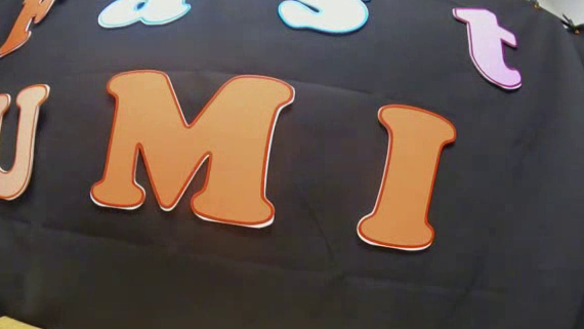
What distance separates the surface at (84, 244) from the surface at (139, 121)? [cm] 29.8 cm.
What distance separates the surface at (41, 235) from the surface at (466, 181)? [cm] 89.4 cm.
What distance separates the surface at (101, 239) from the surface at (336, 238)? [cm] 45.0 cm.
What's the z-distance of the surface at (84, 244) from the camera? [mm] 548 mm.
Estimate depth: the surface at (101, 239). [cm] 55.0 cm.
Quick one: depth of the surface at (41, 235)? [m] 0.547 m.
